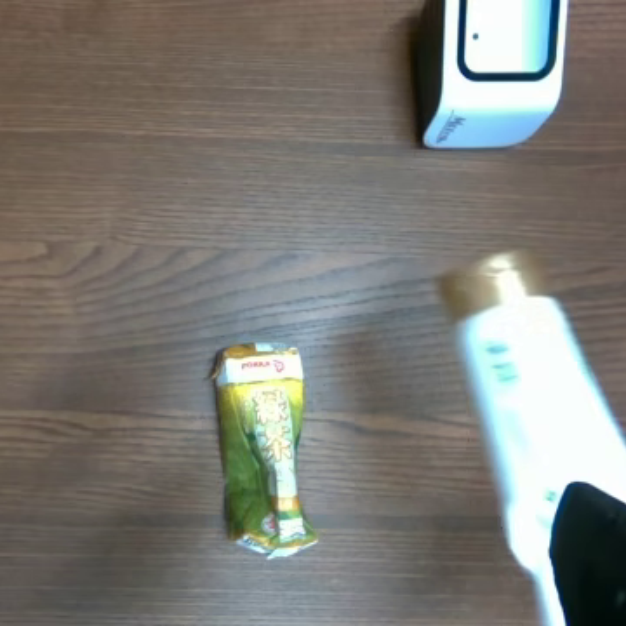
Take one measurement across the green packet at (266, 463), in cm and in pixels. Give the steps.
Actual span ~ 13.6 cm
Endpoints: (256, 345), (274, 556)
Span in pixels = sqrt((274 - 256)**2 + (556 - 345)**2) = 212 px
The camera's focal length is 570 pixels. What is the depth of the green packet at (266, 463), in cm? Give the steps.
Distance = focal length * actual span / span in pixels = 570 * 13.6 / 212 = 36.6 cm
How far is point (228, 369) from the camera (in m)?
0.374
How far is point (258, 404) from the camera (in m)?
0.365
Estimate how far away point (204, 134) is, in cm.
43.8
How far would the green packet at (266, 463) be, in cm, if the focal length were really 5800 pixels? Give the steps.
Distance = focal length * actual span / span in pixels = 5800 * 13.6 / 212 = 372.1 cm
